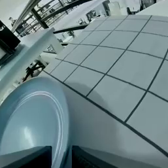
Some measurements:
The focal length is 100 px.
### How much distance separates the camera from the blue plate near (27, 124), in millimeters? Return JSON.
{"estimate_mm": 147}

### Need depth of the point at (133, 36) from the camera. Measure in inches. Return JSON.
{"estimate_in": 7.8}

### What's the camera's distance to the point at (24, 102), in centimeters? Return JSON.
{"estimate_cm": 17.7}

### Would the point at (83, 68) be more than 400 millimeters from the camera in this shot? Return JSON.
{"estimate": false}

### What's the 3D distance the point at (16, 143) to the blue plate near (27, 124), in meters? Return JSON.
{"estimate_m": 0.045}

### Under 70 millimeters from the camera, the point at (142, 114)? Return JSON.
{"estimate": false}

